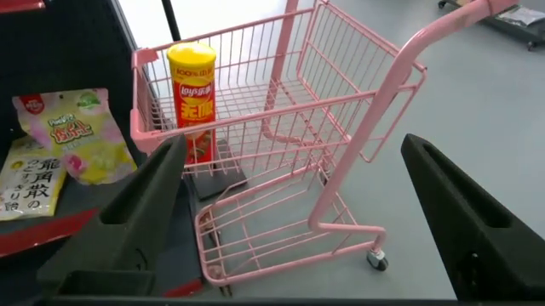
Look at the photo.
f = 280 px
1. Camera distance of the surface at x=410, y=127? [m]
1.531 metres
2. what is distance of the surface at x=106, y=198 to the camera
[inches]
23.6 inches
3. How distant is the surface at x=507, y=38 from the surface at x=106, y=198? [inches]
113.2 inches
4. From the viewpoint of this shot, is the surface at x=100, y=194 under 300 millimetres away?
no
